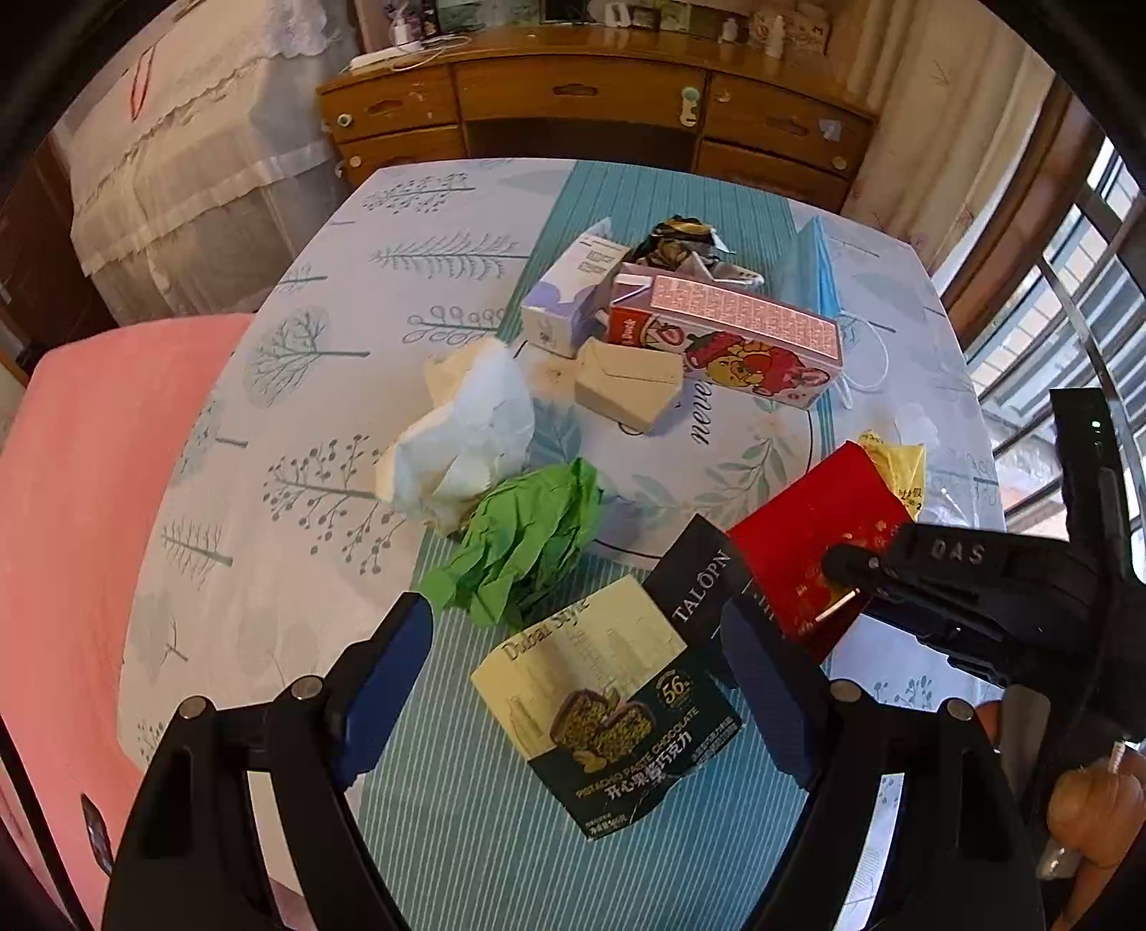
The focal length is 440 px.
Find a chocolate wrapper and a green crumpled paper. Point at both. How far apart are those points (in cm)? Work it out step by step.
Chocolate wrapper: at (615, 702), depth ≈ 15.1 cm
Green crumpled paper: at (530, 538), depth ≈ 17.7 cm
Offset across the image ≈ 6.9 cm
Depth offset = 17.7 − 15.1 = 2.6 cm
Distance = √(offset across the image² + depth offset²) = √(6.9² + 2.6²) = 7.4 cm
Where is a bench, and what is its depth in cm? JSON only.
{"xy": [301, 373], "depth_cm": 26.9}
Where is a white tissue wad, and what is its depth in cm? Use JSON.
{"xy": [466, 445], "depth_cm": 17.9}
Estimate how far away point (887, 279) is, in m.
0.310
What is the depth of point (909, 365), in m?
0.268
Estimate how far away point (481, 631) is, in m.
0.204
